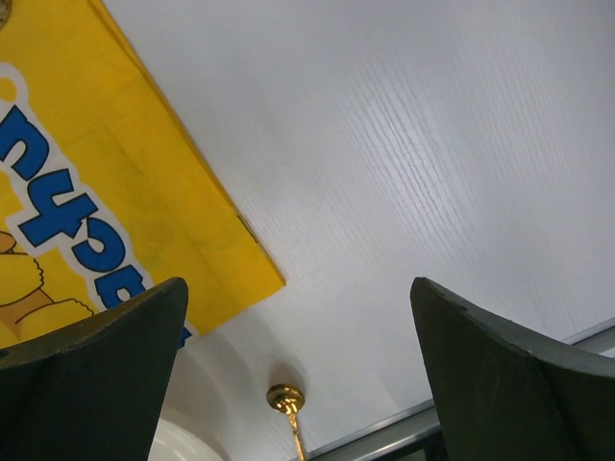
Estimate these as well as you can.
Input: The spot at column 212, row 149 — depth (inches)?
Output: Close to 11.3in.
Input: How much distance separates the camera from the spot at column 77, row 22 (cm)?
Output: Looks like 26.0cm.
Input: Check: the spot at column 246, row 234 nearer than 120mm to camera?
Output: no
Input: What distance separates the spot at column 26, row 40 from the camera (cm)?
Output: Estimated at 26.3cm.
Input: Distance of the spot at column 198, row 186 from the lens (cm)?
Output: Around 29.3cm.
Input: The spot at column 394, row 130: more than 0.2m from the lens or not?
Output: yes
